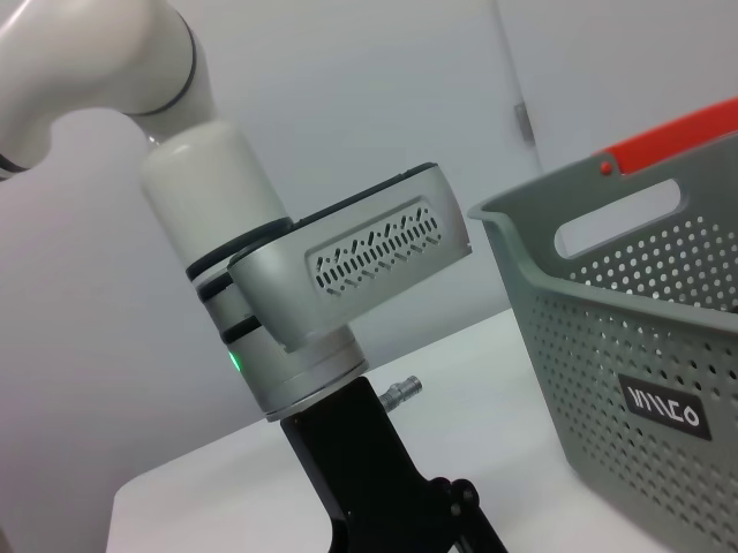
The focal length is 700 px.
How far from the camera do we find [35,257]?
0.76 meters

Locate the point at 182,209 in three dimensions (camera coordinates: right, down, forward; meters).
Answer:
(-0.096, -0.035, 0.347)

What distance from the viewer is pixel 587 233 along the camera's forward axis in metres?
0.86

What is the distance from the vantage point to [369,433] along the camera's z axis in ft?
1.14

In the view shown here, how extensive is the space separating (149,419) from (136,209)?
248mm

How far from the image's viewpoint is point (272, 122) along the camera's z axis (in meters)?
0.78

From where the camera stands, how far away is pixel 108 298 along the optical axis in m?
0.79

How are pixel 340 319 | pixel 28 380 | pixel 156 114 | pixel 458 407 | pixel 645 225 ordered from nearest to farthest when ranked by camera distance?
pixel 340 319
pixel 156 114
pixel 645 225
pixel 458 407
pixel 28 380

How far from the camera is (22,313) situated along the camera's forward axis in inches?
30.48

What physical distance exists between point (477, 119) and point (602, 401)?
51.2 cm

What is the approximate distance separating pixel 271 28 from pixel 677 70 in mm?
458

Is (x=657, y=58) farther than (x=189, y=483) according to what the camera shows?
Yes

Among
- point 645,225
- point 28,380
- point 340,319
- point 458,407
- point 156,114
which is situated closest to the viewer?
point 340,319

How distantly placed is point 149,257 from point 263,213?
0.47 m

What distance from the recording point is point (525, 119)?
0.83 metres

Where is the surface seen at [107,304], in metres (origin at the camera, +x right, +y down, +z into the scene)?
(-0.300, 0.027, 0.786)

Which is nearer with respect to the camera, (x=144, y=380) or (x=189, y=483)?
(x=189, y=483)

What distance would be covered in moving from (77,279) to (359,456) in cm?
54.4

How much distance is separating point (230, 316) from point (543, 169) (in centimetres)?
59.3

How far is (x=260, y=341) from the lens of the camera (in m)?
0.34

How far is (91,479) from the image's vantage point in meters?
0.83

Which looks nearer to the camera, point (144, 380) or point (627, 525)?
point (627, 525)

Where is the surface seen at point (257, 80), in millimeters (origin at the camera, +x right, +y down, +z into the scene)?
(-129, -219, 766)
